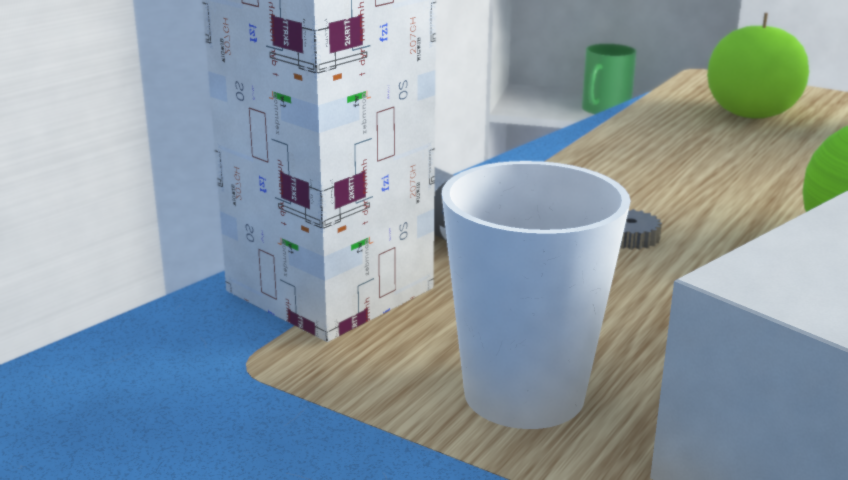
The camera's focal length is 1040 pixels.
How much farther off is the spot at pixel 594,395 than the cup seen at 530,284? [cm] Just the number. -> 6
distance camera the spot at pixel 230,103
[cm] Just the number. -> 45
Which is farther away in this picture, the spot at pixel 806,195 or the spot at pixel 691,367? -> spot at pixel 806,195
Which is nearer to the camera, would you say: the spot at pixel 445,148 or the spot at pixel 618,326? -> spot at pixel 618,326
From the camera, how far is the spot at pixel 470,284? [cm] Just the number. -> 38
